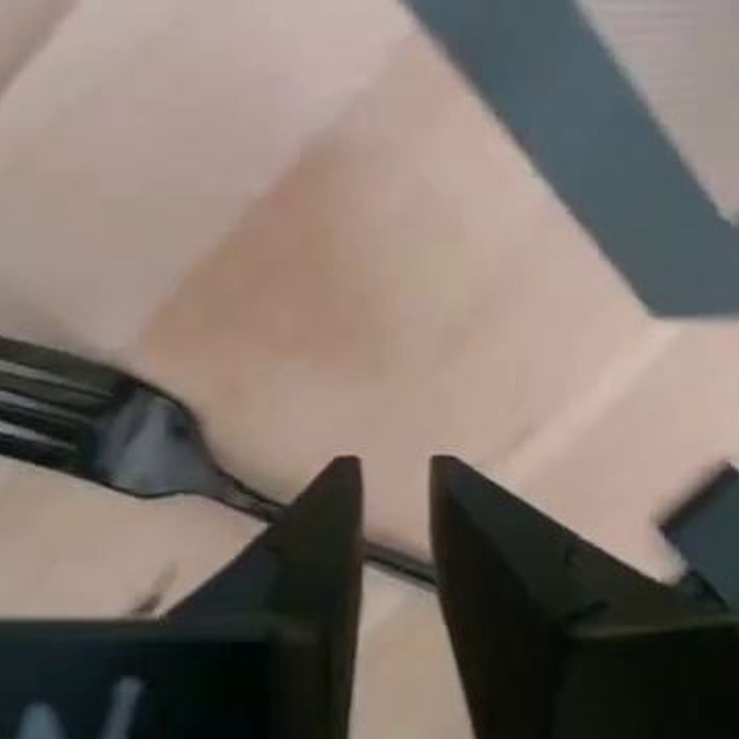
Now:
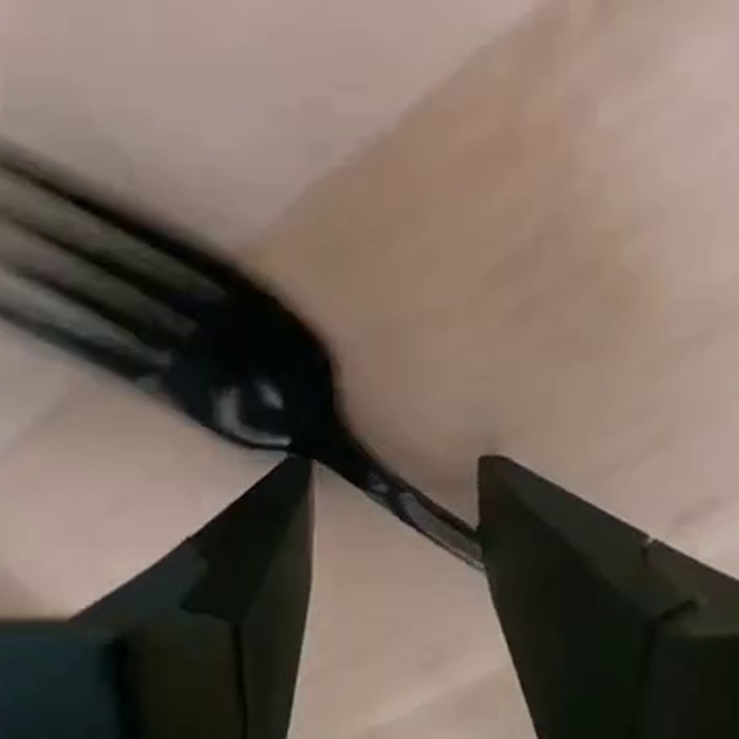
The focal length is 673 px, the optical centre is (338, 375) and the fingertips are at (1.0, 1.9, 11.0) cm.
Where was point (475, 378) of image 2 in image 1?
[302, 410]
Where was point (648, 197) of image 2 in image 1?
[398, 259]
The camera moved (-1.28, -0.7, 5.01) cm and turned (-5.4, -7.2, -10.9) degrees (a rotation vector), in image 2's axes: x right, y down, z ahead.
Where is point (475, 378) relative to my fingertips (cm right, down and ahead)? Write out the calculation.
In image 1: (302, 410)
Lens distortion: small
Without the rotation = (302, 410) rotated by (5.4, 7.2, 10.9) degrees = (386, 347)
Parallax in x = 386 - 475 = -89 px
Pixels from centre = 386 - 338 = 48 px
Depth = (focal length * move right - pixels from centre * move ahead) / parallax = (673 * (-1.28) - 48 * 5.01) / (-89) = (-861.44 - 240.48) / (-89) = -1101.92 / (-89) = 12.4 cm
Right of the camera = (x - centre x) * depth / focal length = (475 - 338) * 12.4 / 673 = 2.5 cm
Down from the camera = (y - centre y) * depth / focal length = (378 - 375) * 12.4 / 673 = 0.1 cm
Offset = (right, down, depth) - fingertips = (2.5, 0.1, 12.4) - (1.0, 1.9, 11.0) = (1.5, -1.8, 1.4) cm
Is that point where the fingertips would close? no
